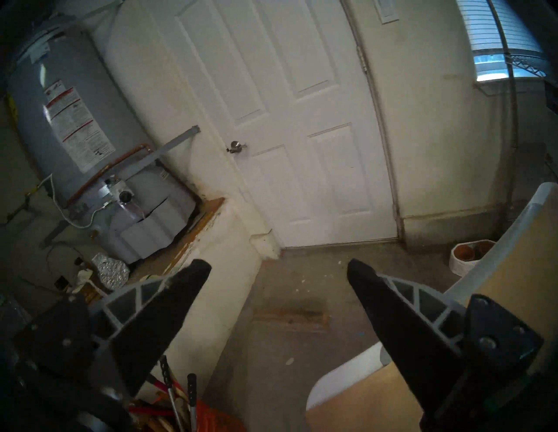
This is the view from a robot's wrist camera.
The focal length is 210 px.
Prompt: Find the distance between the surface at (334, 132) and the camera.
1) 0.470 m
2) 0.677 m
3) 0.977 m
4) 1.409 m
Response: 3

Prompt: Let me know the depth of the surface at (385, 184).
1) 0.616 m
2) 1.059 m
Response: 2

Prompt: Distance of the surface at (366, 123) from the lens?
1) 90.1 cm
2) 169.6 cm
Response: 1

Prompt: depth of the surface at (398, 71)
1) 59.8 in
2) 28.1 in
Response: 2

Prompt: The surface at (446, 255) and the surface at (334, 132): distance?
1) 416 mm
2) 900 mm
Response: 2

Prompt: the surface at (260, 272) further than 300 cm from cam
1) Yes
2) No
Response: 2

